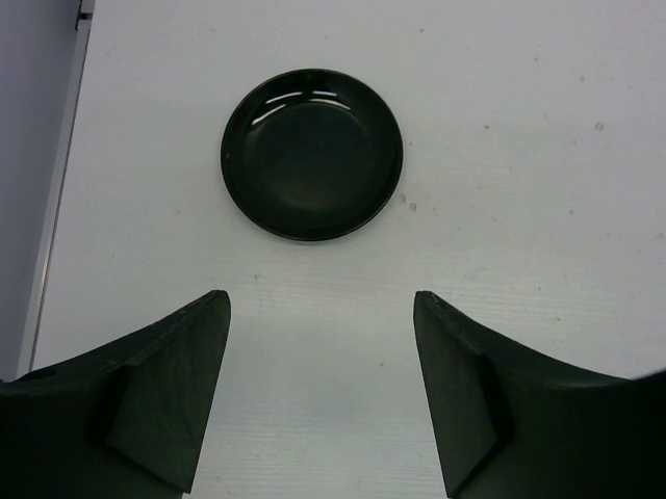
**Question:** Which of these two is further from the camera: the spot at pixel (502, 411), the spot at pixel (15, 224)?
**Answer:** the spot at pixel (15, 224)

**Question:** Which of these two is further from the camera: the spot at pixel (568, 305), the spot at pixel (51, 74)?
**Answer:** the spot at pixel (51, 74)

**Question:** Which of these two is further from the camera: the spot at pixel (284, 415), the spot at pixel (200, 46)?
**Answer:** the spot at pixel (200, 46)

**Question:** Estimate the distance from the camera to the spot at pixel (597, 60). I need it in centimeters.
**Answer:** 35.8 centimeters

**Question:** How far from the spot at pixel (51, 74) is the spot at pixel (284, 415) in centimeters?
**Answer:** 37.9 centimeters

